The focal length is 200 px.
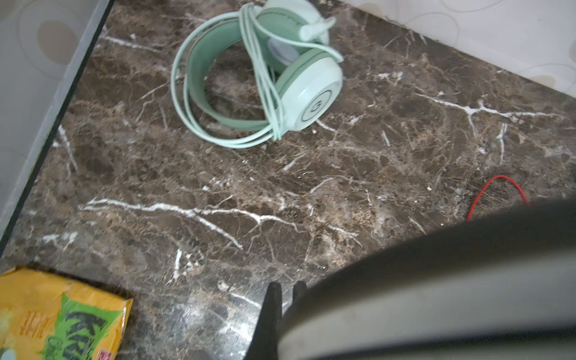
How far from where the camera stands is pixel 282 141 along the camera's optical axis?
31.6 centimetres

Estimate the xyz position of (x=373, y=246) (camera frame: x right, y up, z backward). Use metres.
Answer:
(0.136, -0.097, -0.313)

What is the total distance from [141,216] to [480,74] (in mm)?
599

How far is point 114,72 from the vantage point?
307mm

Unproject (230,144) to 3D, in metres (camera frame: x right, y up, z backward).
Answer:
(-0.079, 0.047, -0.289)

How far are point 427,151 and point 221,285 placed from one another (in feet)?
1.244

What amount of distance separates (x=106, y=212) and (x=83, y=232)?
39 millimetres

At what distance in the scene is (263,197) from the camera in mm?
307

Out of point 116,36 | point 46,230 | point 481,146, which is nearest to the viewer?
point 46,230

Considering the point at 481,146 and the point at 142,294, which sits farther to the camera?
the point at 481,146

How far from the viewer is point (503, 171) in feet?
1.122

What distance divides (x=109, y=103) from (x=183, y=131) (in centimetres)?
11.6

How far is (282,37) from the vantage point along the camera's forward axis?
237mm

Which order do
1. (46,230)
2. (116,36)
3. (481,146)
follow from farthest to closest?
(481,146)
(116,36)
(46,230)

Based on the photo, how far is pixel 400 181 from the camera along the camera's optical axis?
1.069 ft

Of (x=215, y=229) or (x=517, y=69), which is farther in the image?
(x=517, y=69)

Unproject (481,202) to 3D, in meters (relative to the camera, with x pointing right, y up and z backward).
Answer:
(0.326, -0.034, -0.334)

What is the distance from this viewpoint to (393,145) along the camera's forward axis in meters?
0.330

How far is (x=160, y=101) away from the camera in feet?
1.010

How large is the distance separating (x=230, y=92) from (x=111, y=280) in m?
0.306

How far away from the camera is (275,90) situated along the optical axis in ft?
0.786

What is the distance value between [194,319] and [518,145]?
1.926ft
